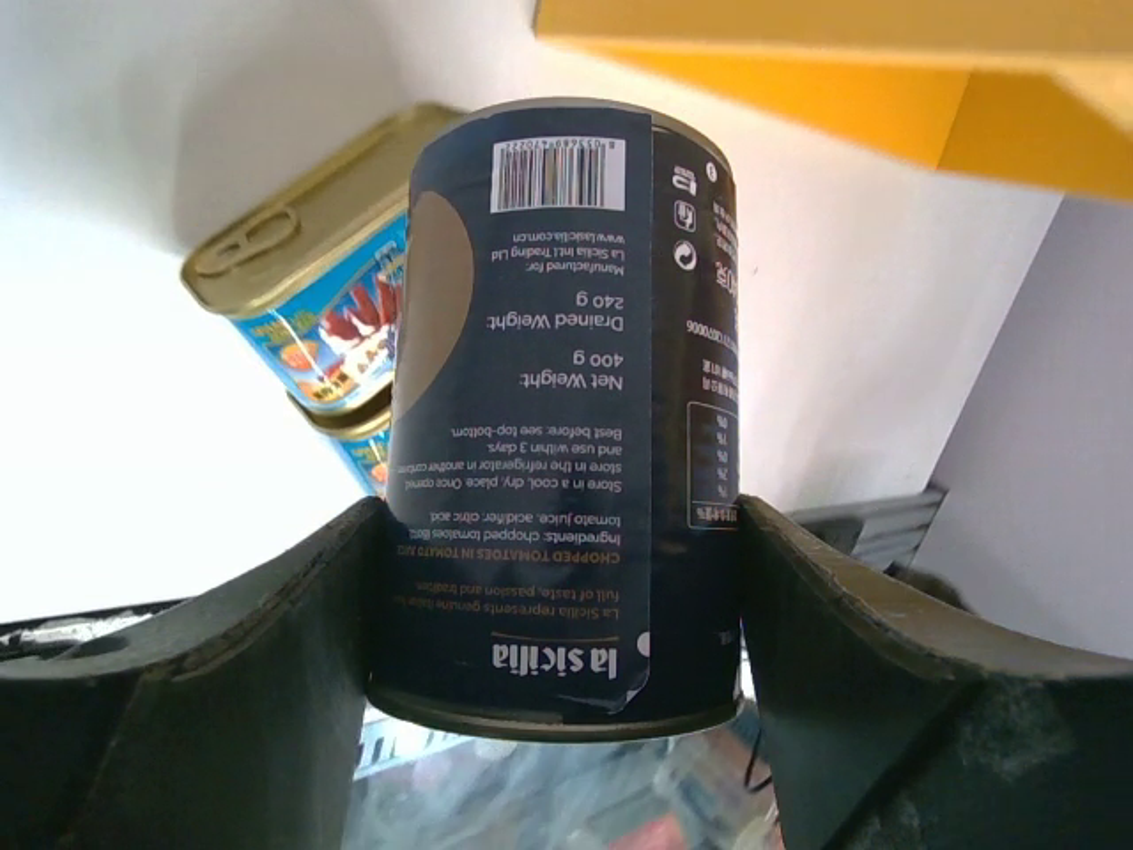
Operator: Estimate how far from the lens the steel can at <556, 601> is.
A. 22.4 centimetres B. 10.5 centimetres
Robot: B
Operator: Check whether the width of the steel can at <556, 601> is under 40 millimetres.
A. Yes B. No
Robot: B
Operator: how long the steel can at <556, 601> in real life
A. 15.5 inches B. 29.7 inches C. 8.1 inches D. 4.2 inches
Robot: D
